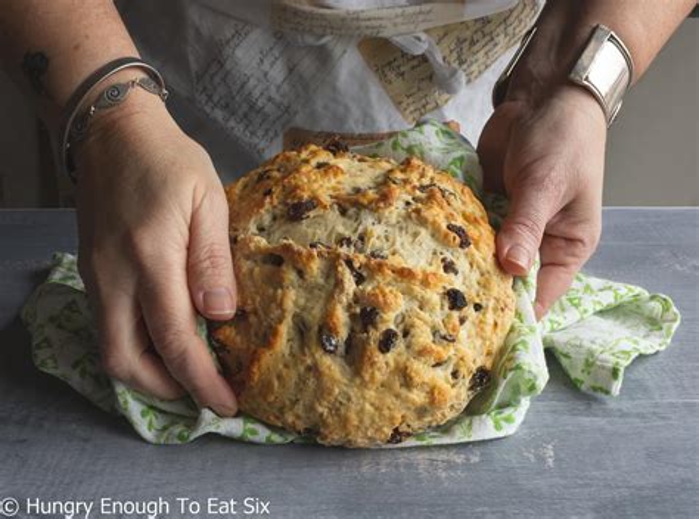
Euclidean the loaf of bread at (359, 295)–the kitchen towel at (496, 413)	4.7 inches
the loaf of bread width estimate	7.4 inches
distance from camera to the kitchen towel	38.5 inches
